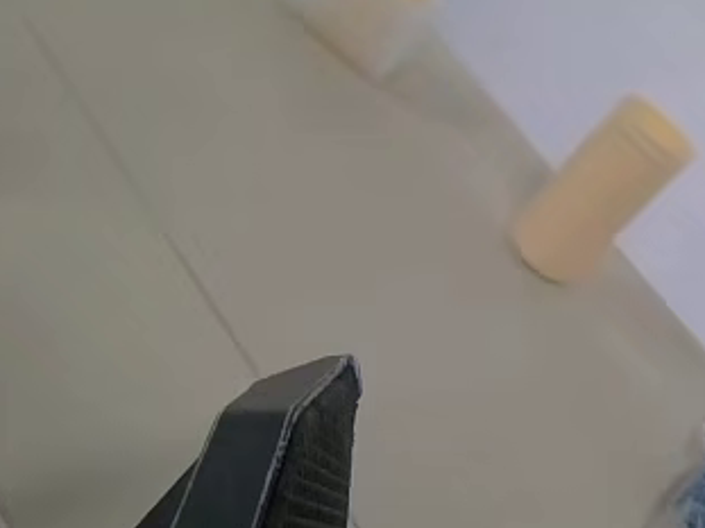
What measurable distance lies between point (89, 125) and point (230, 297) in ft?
0.33

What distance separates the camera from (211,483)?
7.1 centimetres

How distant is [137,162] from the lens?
1.337 ft

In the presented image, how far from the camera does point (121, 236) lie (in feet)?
1.21

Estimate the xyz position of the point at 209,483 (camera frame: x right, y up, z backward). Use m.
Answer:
(-0.011, -0.017, -0.071)

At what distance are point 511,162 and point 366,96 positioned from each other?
13.1cm

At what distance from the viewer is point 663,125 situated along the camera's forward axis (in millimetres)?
538

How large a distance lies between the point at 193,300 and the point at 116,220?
0.04 m

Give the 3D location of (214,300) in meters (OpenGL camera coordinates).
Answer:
(-0.055, -0.015, -0.373)

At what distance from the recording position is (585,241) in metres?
0.56

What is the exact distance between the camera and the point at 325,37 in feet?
1.99

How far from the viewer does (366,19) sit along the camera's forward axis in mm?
601

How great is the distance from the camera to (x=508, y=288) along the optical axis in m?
0.53

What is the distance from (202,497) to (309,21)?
565 millimetres

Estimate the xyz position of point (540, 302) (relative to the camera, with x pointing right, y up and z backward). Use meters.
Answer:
(0.116, -0.023, -0.541)

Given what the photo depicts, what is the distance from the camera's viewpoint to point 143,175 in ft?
1.32
